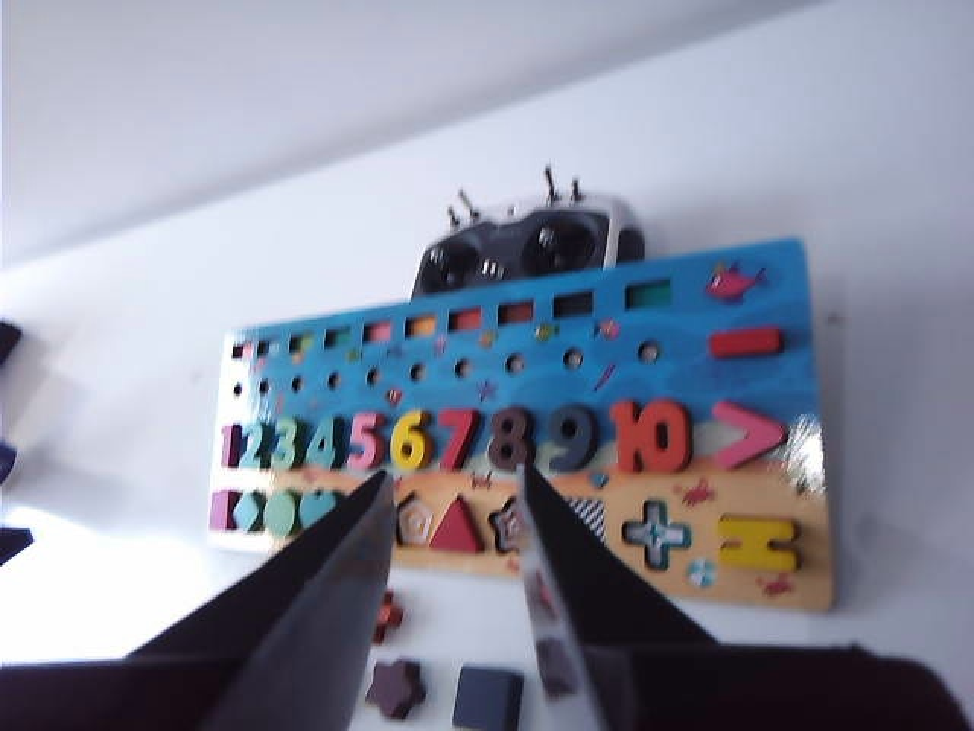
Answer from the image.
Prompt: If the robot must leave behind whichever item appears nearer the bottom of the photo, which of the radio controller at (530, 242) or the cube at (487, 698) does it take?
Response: The radio controller.

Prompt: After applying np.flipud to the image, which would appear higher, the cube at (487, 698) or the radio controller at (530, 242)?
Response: The cube.

